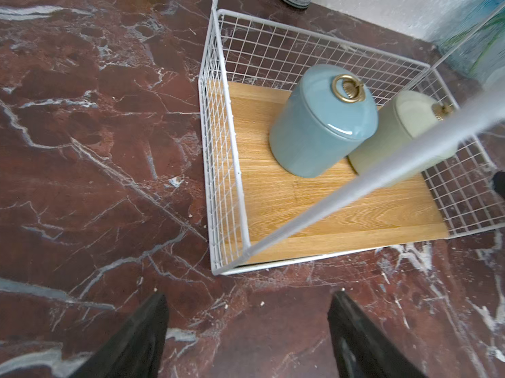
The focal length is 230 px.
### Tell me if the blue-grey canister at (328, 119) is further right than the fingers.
Yes

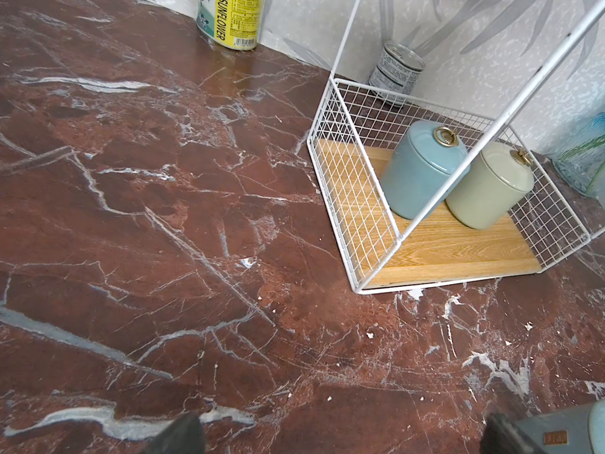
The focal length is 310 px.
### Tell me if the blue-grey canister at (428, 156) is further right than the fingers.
Yes

